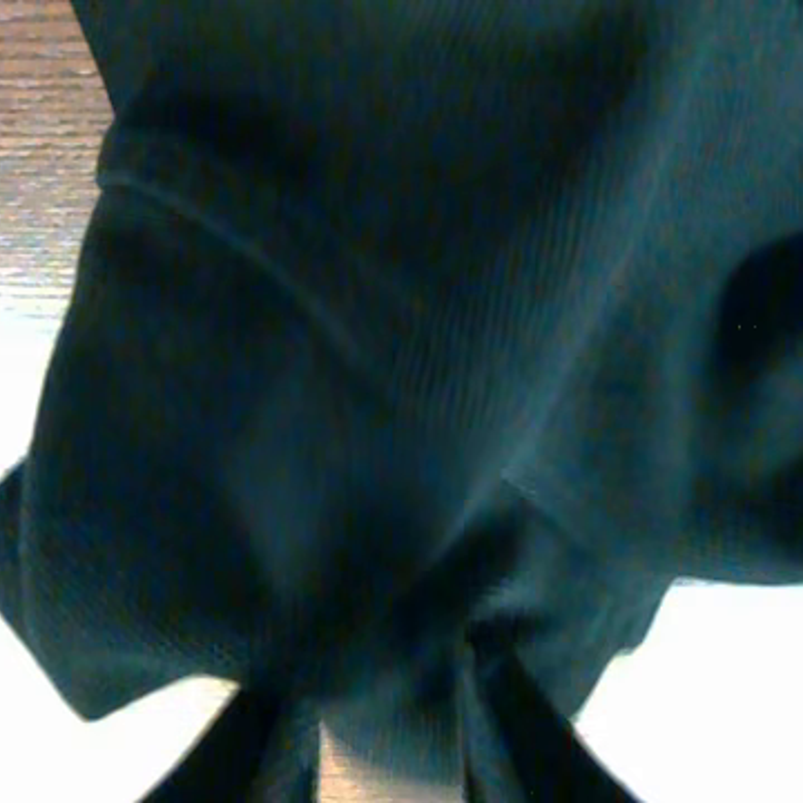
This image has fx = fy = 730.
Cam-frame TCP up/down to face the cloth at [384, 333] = Up
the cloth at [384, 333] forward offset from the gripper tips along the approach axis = 4 centimetres
